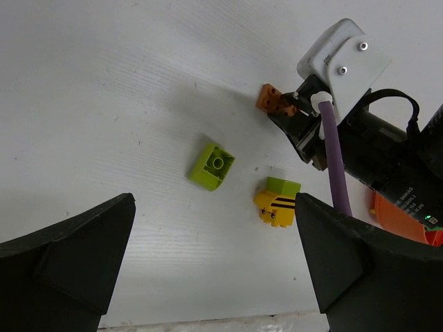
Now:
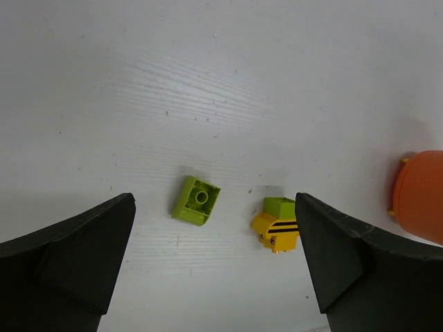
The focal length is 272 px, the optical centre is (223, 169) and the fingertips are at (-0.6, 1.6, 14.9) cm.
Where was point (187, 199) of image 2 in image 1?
[205, 163]
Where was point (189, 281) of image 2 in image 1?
[194, 244]
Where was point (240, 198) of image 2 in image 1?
[247, 173]
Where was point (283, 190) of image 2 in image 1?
[284, 173]
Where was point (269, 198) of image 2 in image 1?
[272, 178]
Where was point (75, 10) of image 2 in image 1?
out of view
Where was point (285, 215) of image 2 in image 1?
[286, 192]
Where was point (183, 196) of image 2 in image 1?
[201, 160]
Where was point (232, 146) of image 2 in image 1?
[246, 124]
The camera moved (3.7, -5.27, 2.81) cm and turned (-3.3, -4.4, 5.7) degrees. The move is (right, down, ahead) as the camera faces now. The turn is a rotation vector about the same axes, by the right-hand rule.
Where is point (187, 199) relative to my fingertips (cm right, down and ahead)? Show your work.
Match in image 1: (205, 163)
Lens distortion: small
Corrected for the turn = (205, 163) rotated by (3.3, 4.4, -5.7) degrees = (225, 148)
Shift in y = 148 - 199 = -51 px
Pixels from centre = 148 - 169 = -21 px
Depth = (focal length × move down - pixels from centre × move ahead) / shift = (272 × (-5.27) - (-21) × 2.81) / (-51) = (-1433.44 - (-59.01)) / (-51) = -1374.43 / (-51) = 26.9 cm
Right of the camera = (x - centre x) × depth / focal length = (187 - 223) × 26.9 / 272 = -3.6 cm
Down from the camera = (y - centre y) × depth / focal length = (199 - 169) × 26.9 / 272 = 3.0 cm
Offset = (right, down, depth) - fingertips = (-3.6, 3.0, 26.9) - (-0.6, 1.6, 14.9) = (-3.0, 1.4, 12.0) cm
Between the fingers? no
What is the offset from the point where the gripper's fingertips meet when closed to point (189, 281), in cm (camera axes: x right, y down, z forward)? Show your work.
Match in image 1: (194, 244)
Lens distortion: small
Corrected for the turn = (194, 244) rotated by (3.3, 4.4, -5.7) degrees = (222, 229)
Shift in y = 229 - 281 = -52 px
Pixels from centre = 229 - 169 = 60 px
Depth = (focal length × move down - pixels from centre × move ahead) / shift = (272 × (-5.27) - 60 × 2.81) / (-52) = (-1433.44 - 168.6) / (-52) = -1602.04 / (-52) = 30.8 cm
Right of the camera = (x - centre x) × depth / focal length = (189 - 223) × 30.8 / 272 = -3.9 cm
Down from the camera = (y - centre y) × depth / focal length = (281 - 169) × 30.8 / 272 = 12.7 cm
Offset = (right, down, depth) - fingertips = (-3.9, 12.7, 30.8) - (-0.6, 1.6, 14.9) = (-3.3, 11.1, 15.9) cm
Between the fingers? no
